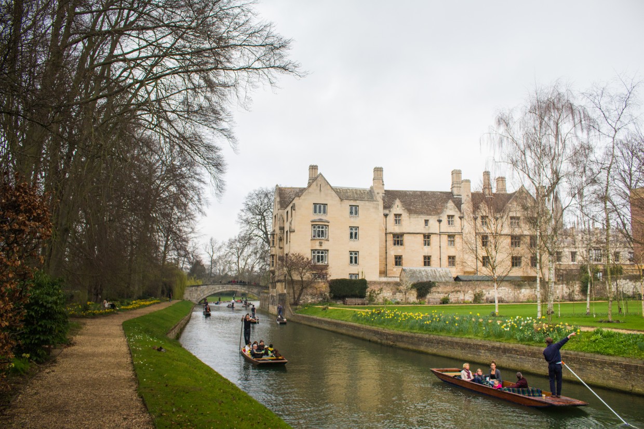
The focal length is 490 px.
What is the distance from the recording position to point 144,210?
707 inches

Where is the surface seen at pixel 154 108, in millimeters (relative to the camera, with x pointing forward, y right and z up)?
(12891, -4400, 2790)

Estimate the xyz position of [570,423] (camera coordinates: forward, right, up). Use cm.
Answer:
(1215, 615, -517)

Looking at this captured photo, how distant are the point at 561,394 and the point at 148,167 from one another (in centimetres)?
1568

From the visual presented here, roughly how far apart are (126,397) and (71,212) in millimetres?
9292

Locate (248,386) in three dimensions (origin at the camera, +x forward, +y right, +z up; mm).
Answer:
(15469, -2316, -5427)

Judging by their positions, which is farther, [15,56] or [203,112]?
[203,112]

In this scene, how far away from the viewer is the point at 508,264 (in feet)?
162

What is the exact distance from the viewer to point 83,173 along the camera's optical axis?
14.3 meters

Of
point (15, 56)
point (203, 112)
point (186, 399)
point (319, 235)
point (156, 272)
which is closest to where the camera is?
point (15, 56)

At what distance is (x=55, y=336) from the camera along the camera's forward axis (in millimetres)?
12828

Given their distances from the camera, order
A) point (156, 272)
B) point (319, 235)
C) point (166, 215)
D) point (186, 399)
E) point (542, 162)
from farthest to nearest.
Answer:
1. point (319, 235)
2. point (156, 272)
3. point (542, 162)
4. point (166, 215)
5. point (186, 399)

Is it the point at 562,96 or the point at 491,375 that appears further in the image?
the point at 562,96

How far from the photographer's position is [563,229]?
3127 cm

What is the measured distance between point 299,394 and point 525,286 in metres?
34.8

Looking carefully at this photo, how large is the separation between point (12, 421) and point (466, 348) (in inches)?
671

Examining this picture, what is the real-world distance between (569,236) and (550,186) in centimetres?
579

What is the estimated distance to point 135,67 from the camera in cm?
1395

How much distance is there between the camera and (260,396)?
14.1m

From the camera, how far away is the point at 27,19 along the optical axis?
835 cm

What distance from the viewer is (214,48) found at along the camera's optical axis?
40.2ft

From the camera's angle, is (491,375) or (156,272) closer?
(491,375)

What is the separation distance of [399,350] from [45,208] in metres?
18.7
